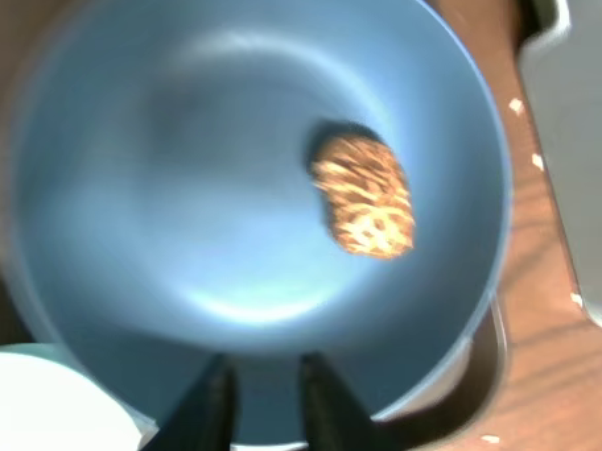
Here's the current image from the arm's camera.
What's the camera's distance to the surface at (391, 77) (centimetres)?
Around 21 cm
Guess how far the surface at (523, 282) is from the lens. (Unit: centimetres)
Around 25 cm
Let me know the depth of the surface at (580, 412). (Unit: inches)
Around 10 in
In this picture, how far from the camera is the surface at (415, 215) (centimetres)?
Around 22 cm
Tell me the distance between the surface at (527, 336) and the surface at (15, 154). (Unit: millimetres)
Around 271 mm
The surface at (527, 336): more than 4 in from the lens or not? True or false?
True
